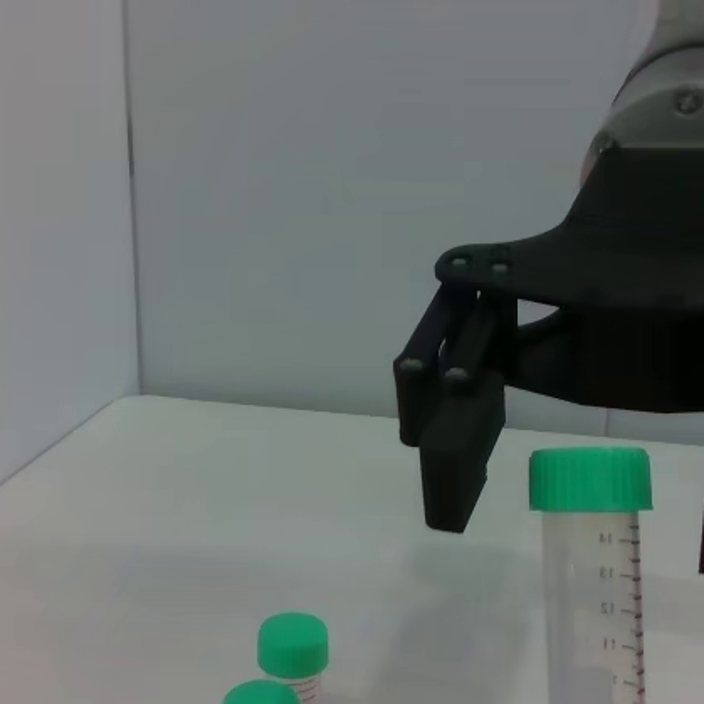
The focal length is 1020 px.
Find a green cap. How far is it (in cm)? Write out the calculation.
Position in the image: (294, 642)
Edges: (259, 646), (326, 646)
Size in pixels = 326 - 259 = 67 px
Physical size ≈ 1.9 cm
Depth = focal length * physical size / size in pixels = 1020 * 1.9 / 67 = 28.9 cm
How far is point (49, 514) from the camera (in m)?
0.64
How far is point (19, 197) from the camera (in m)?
0.66
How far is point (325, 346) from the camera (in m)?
0.84
